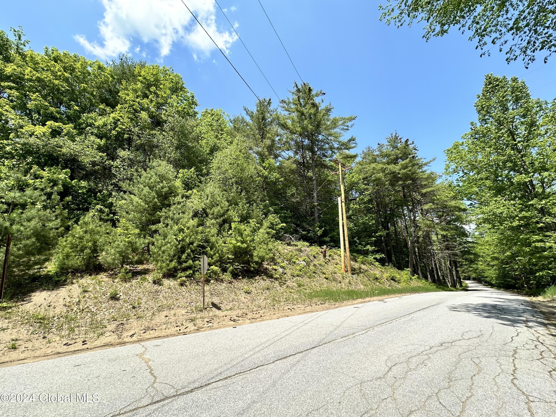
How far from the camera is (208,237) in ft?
36.1

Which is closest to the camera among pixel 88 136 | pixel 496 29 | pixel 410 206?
pixel 496 29

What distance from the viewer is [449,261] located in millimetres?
31078

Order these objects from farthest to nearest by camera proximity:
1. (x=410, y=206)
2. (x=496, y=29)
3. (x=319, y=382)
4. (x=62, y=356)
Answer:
(x=410, y=206), (x=496, y=29), (x=62, y=356), (x=319, y=382)

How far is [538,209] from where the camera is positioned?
40.4ft

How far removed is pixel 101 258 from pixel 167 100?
695 inches

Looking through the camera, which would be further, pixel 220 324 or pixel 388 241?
pixel 388 241

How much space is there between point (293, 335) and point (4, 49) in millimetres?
27282

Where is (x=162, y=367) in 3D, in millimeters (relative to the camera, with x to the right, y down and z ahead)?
(-1737, 2396, 3387)

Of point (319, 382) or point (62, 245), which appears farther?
point (62, 245)

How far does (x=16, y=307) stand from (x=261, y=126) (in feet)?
66.2

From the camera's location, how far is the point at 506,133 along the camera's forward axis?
1324 cm

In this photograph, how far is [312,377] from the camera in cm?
293

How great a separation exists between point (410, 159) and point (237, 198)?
59.1ft

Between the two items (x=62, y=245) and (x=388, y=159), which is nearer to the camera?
(x=62, y=245)

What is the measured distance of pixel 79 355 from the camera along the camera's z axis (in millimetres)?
4156

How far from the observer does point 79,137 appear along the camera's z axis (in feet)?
49.5

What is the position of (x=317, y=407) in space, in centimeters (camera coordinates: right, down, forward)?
(40, 200, 226)

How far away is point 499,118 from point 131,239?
68.4 ft

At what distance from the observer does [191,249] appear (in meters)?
10.5

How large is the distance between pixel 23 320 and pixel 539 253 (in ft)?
73.1

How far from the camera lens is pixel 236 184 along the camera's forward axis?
54.2 ft

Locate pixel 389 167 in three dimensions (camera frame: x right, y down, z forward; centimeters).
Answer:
(1108, -412, 2236)
